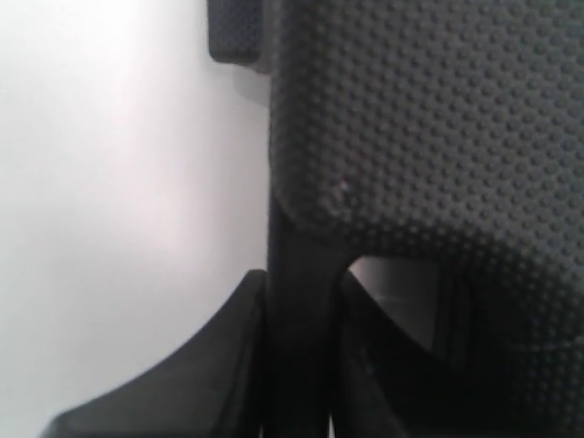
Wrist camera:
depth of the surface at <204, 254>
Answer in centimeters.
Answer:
About 13.2 centimeters.
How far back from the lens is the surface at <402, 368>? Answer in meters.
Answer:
About 0.074 meters.
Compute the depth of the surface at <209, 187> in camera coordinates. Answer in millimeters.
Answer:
About 126 millimeters.
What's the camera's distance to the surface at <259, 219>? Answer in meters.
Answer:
About 0.128 meters.
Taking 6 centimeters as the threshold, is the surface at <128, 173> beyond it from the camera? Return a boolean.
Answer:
True
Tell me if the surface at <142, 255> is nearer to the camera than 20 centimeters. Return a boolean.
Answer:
True
